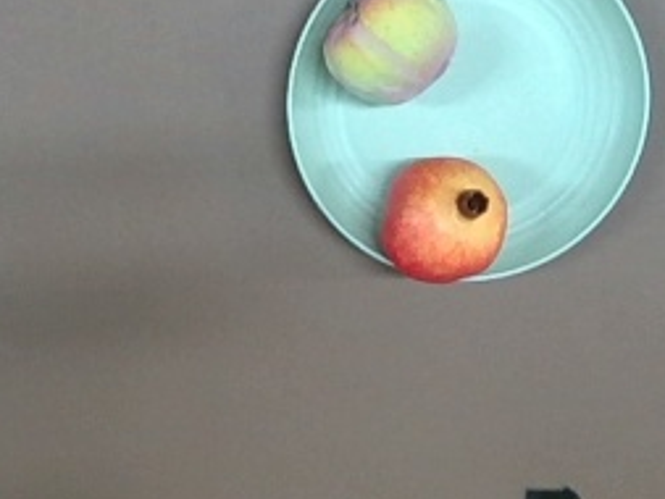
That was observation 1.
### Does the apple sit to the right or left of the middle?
Right.

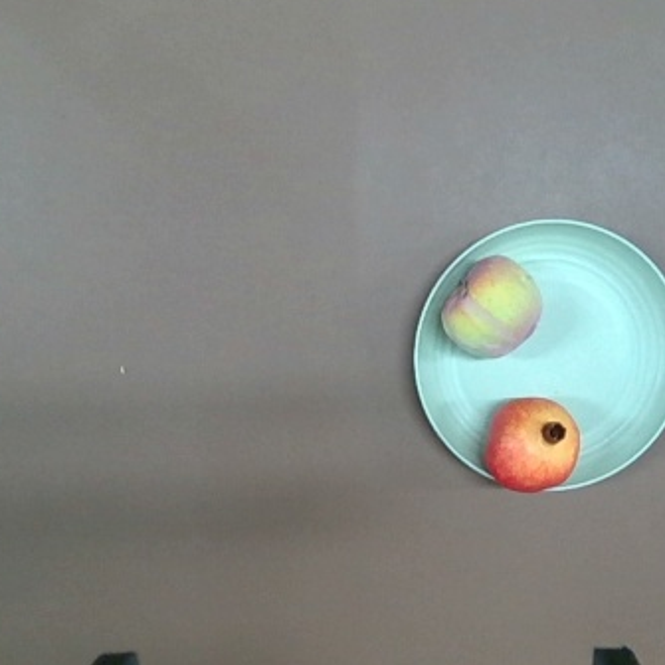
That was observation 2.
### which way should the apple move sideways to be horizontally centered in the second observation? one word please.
Left.

